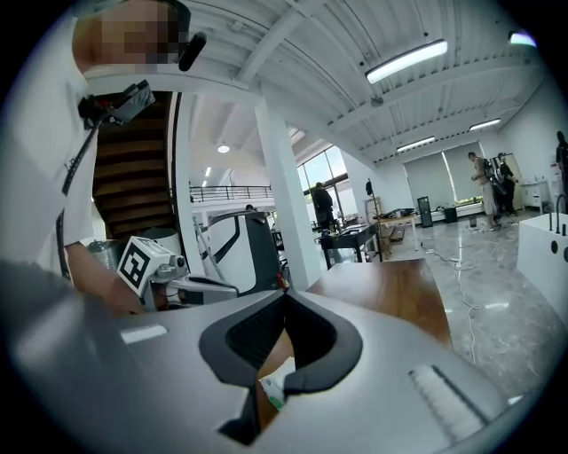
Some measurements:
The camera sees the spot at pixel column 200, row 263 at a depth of 0.85 m.
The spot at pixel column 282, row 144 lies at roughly 1.26 m from the camera.
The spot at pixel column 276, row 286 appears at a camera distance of 1.40 m.
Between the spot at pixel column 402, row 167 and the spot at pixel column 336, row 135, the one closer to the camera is the spot at pixel column 336, row 135.
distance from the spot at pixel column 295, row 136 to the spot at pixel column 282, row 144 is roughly 5.97 m
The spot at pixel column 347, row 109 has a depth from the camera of 1.89 m.
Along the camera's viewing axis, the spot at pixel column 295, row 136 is 5.98 m out.
